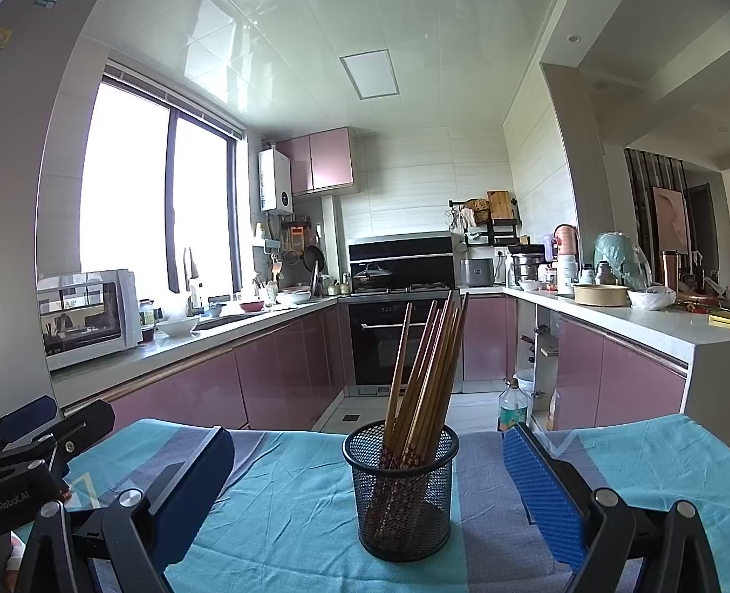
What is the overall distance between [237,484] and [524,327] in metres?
1.95

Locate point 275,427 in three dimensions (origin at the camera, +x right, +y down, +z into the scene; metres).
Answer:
(-0.402, 0.579, 1.362)

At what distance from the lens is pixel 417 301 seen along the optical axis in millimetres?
2338

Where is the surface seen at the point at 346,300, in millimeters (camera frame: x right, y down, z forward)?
(-138, 27, 2440)

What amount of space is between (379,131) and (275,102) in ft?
3.36

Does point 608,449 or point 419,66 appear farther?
point 419,66

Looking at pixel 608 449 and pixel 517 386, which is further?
pixel 517 386

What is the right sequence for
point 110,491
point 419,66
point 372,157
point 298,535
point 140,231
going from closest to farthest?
1. point 298,535
2. point 110,491
3. point 140,231
4. point 419,66
5. point 372,157

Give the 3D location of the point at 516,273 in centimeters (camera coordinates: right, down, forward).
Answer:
(99.7, -17.0, 203.8)

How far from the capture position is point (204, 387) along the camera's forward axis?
0.93 metres

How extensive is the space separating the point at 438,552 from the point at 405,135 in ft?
10.06

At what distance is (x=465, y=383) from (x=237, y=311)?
1660 mm

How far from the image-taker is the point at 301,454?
1.223 feet

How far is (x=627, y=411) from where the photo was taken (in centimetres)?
61.1

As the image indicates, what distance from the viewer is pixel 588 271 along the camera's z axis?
1280 mm

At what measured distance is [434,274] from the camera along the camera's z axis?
2677 mm

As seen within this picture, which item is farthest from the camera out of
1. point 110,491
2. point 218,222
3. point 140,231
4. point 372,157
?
point 372,157

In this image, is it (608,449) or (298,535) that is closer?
(298,535)

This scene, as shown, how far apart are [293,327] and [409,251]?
4.531ft

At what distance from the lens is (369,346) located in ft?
8.01

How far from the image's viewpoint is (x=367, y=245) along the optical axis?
2822 mm

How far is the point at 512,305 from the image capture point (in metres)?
2.11

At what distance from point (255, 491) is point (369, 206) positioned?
2.80 m
